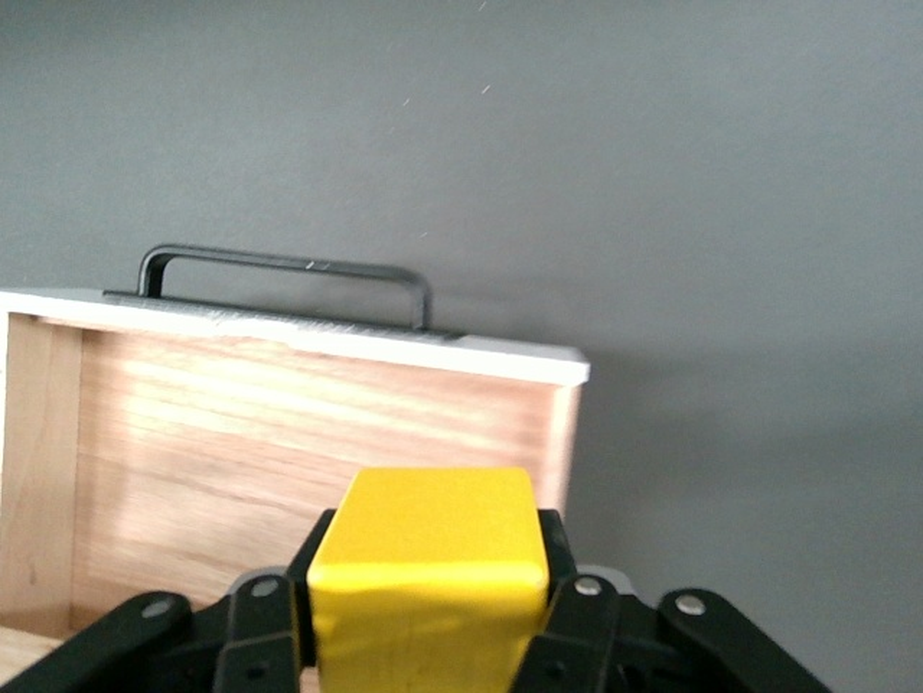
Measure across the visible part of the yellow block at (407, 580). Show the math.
Real span ≈ 4.8 cm
Opposite edges: (309, 580), (547, 580)
Span in pixels = 547 − 309 = 238 px
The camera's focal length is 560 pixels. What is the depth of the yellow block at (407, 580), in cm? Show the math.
Depth = focal length × real span / span in pixels = 560 × 4.8 / 238 = 11.3 cm
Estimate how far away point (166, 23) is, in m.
0.423
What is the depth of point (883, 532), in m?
0.425
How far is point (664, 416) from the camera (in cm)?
43.0
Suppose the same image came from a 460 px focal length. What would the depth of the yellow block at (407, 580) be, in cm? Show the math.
Depth = focal length × real span / span in pixels = 460 × 4.8 / 238 = 9.3 cm
